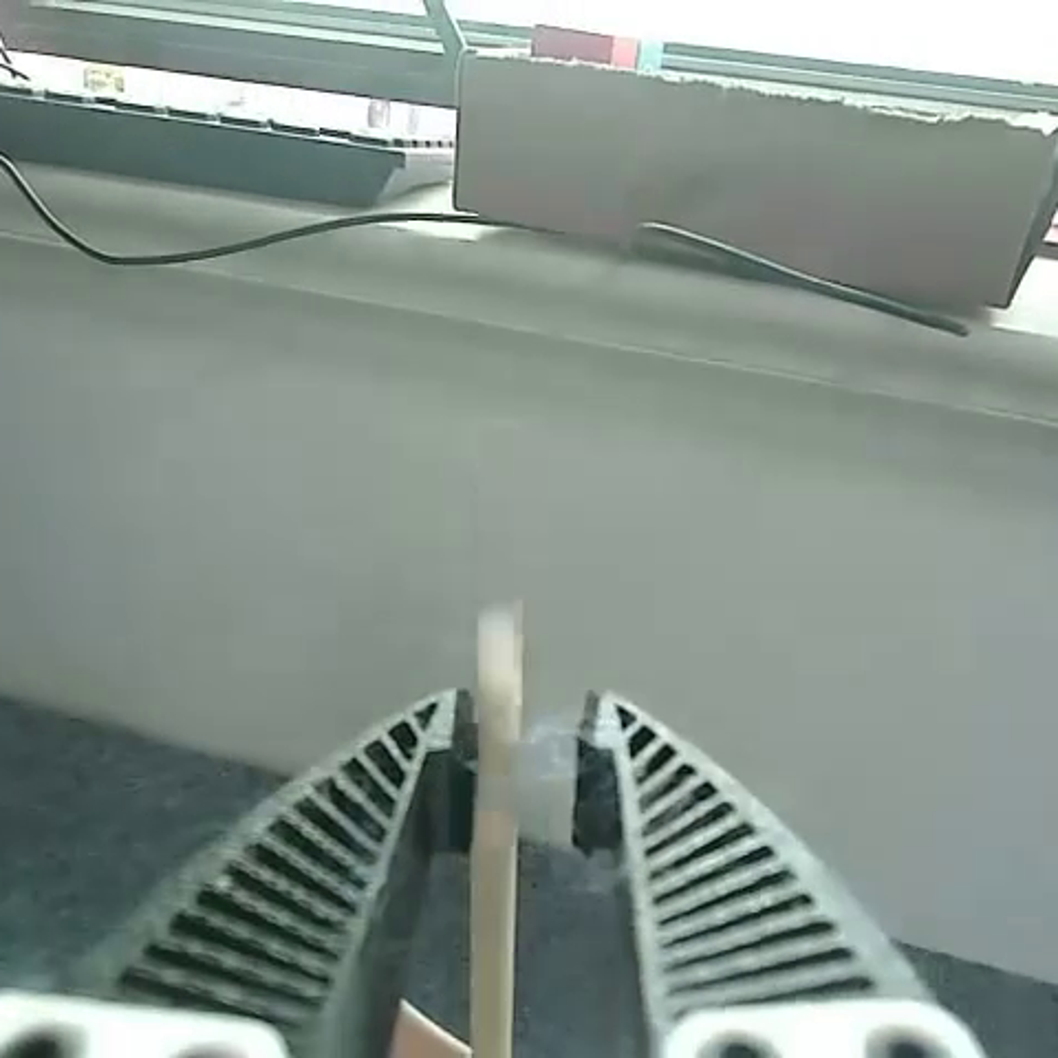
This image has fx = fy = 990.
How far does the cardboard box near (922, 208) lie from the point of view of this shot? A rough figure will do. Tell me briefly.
Looking through the camera, the cardboard box near (922, 208) is about 0.29 m away.
